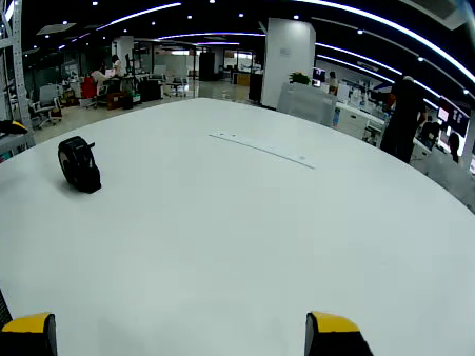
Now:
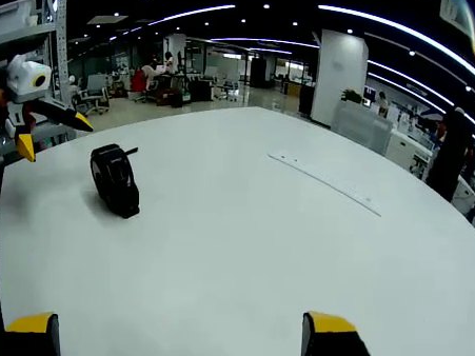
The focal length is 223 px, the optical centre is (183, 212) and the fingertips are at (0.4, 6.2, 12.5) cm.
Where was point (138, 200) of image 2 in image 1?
[99, 178]
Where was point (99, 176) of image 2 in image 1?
[67, 162]
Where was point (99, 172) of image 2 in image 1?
[66, 159]
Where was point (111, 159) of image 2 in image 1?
[75, 146]
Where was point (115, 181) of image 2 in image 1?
[80, 164]
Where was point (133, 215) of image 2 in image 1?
[97, 190]
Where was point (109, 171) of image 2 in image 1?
[74, 156]
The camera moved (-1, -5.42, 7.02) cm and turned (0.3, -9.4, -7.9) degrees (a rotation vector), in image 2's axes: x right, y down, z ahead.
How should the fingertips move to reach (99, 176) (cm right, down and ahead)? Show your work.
In image 1: (67, 162)
Lens distortion: too large to triangulate
Depth ~ 29.7 cm
Right of the camera ~ -11.8 cm
Down from the camera ~ -5.1 cm
Offset = (right, down, depth) - fingertips = (-11.8, -5.1, 29.7) - (0.4, 6.2, 12.5) = (-12.2, -11.3, 17.2) cm
Between the fingers? no
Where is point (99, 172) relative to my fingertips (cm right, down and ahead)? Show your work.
In image 1: (66, 159)
Lens distortion: too large to triangulate
Depth ~ 29.0 cm
Right of the camera ~ -11.6 cm
Down from the camera ~ -5.5 cm
Offset = (right, down, depth) - fingertips = (-11.6, -5.5, 29.0) - (0.4, 6.2, 12.5) = (-12.0, -11.7, 16.5) cm
Between the fingers? no
